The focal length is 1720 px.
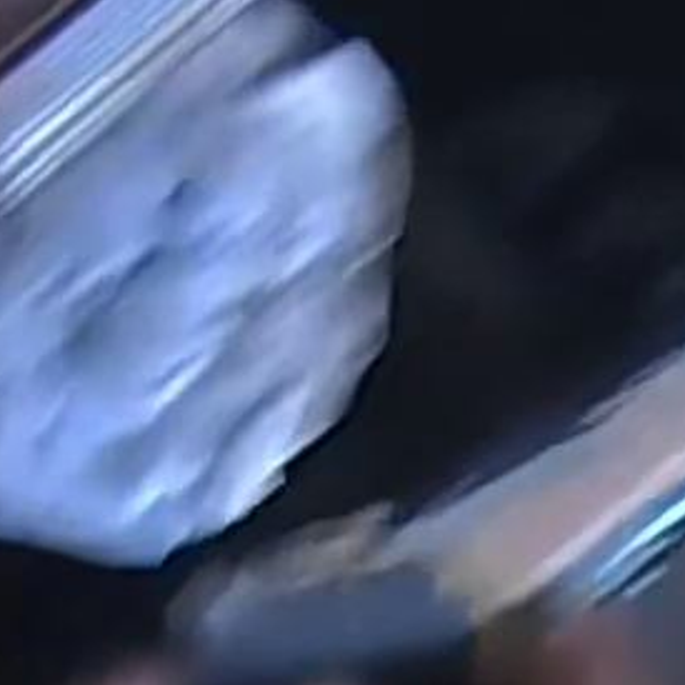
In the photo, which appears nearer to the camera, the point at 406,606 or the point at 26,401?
the point at 406,606

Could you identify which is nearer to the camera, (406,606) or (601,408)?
(406,606)

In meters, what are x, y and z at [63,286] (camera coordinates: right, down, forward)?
(-0.084, -0.017, 0.512)

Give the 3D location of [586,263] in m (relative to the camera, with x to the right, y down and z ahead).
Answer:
(0.075, -0.025, 0.542)

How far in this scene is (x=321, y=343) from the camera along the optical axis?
0.520m

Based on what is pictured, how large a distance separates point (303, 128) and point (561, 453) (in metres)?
0.129

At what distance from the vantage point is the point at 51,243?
0.514 metres

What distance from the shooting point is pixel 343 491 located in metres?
0.516

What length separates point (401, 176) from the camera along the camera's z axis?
1.768ft

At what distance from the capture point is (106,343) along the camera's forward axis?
51.1cm

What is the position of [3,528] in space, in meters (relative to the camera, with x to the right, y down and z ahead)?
(-0.097, 0.054, 0.491)

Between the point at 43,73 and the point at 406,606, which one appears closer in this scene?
the point at 406,606

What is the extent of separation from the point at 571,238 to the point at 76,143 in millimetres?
156

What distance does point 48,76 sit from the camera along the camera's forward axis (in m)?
0.520

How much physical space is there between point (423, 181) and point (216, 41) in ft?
0.262

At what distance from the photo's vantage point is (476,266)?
1.741ft

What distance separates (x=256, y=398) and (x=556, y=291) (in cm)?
10.1

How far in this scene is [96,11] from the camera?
0.530m

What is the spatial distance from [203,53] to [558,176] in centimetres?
11.8

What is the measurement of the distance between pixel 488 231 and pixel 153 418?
0.119 m

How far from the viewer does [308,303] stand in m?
0.525
